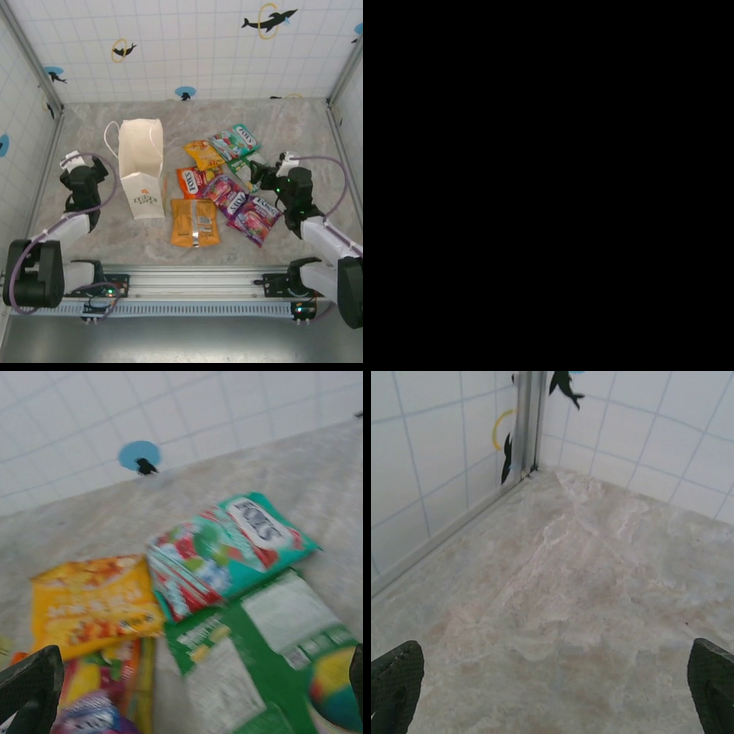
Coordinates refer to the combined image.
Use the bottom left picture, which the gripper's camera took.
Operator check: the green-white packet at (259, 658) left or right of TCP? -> Right.
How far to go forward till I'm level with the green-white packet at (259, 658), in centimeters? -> ~8.1 centimeters.
